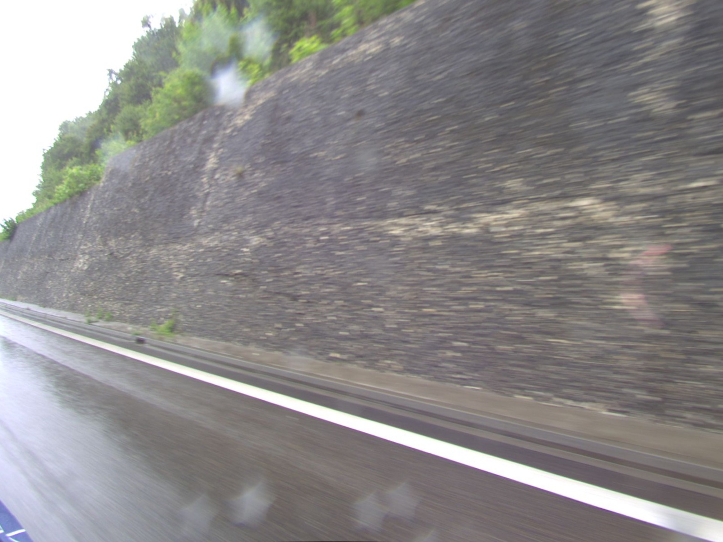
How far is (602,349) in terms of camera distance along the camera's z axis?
4.60 meters

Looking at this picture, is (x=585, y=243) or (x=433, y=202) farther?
(x=433, y=202)

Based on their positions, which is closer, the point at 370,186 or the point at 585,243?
the point at 585,243

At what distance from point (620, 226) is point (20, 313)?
21.8 meters

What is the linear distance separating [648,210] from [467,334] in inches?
89.3

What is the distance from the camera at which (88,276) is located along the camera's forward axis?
1561 centimetres

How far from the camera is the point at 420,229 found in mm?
6489

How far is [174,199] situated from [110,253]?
13.5 feet

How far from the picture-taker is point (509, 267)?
5433 mm

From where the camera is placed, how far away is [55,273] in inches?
756

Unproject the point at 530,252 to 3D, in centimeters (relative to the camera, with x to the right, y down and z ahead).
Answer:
(195, -21, 534)

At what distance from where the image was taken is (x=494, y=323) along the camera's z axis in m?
5.34

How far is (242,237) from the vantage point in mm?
9463

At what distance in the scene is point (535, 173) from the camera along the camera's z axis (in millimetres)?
5549

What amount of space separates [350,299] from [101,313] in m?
10.4

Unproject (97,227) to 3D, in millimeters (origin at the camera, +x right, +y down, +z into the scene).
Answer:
(-10127, -1620, 16724)

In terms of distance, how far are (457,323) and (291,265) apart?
346 centimetres

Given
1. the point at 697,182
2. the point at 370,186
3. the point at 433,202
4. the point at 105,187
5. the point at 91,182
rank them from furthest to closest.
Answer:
1. the point at 91,182
2. the point at 105,187
3. the point at 370,186
4. the point at 433,202
5. the point at 697,182

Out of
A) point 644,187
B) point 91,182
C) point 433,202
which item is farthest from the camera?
point 91,182

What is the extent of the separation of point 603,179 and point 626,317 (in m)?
1.53

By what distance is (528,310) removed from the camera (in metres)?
5.19

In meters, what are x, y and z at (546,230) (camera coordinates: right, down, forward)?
(2.17, -0.47, 5.43)

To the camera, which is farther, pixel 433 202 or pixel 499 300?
pixel 433 202
